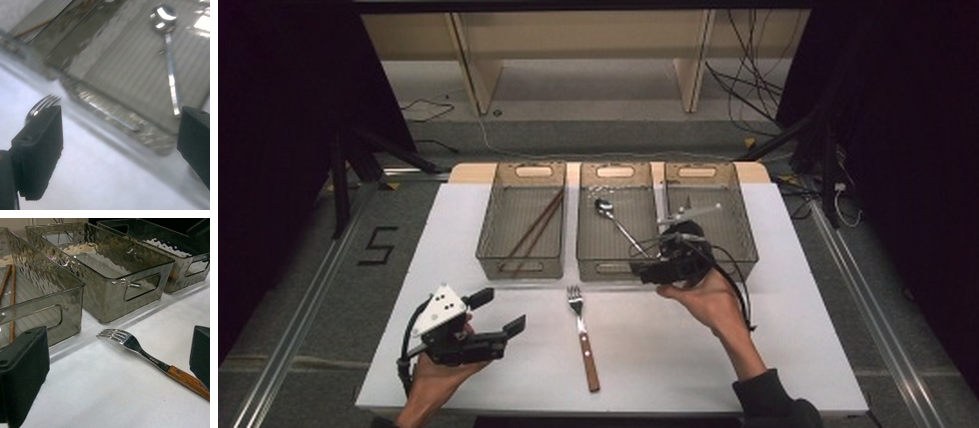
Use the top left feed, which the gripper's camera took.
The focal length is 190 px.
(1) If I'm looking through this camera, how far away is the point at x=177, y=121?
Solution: Around 22.6 centimetres
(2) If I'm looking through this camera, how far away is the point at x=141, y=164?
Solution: Around 21.0 centimetres
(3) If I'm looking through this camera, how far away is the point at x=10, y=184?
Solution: Around 5.3 centimetres
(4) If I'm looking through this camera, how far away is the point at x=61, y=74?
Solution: Around 18.6 centimetres
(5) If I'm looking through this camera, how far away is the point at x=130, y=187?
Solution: Around 20.2 centimetres
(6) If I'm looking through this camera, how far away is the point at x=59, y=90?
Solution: Around 26.9 centimetres
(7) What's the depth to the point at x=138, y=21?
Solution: Around 30.7 centimetres
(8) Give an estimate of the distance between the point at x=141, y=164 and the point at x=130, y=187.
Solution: Around 2.7 centimetres
